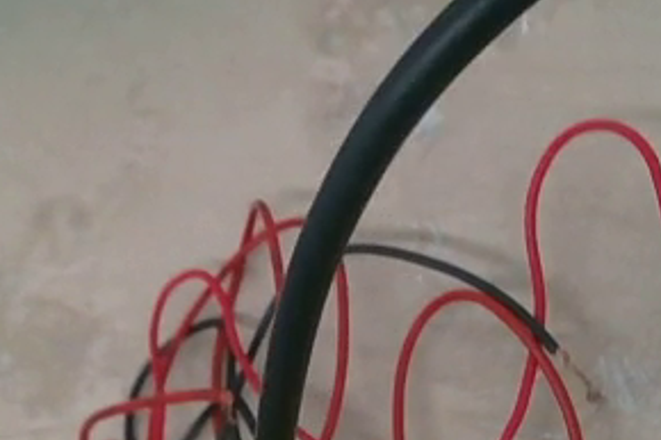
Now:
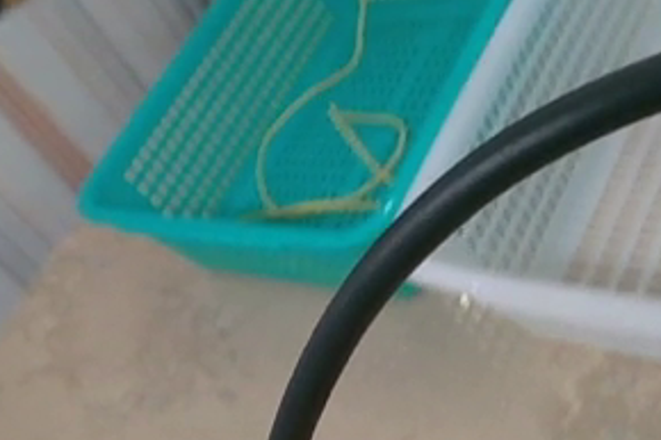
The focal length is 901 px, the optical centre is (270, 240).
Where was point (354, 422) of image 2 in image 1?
[68, 87]
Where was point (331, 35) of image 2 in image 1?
out of view
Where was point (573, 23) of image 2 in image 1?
out of view
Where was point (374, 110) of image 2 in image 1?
out of view
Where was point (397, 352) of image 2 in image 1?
out of view
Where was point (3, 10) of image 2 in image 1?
out of view
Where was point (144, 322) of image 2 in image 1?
out of view
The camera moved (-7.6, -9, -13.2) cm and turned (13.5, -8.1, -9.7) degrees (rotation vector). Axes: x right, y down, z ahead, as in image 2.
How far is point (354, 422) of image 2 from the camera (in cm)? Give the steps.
Match in image 1: (68, 87)
Lens distortion: small
Corrected for the turn = (68, 87) rotated by (-13.5, 8.1, 9.7) degrees = (210, 281)
Shift in x = 210 - 354 = -144 px
Pixels from centre = 210 - 270 = -60 px
Depth = (focal length * move right - pixels from centre * move ahead) / shift = (901 * (-7.6) - (-60) * (-13.2)) / (-144) = (-6847.6 - 792) / (-144) = -7639.6 / (-144) = 53.1 cm
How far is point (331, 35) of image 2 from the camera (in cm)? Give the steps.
Match in image 1: out of view, so can't triangulate
Depth ~ 78.5 cm
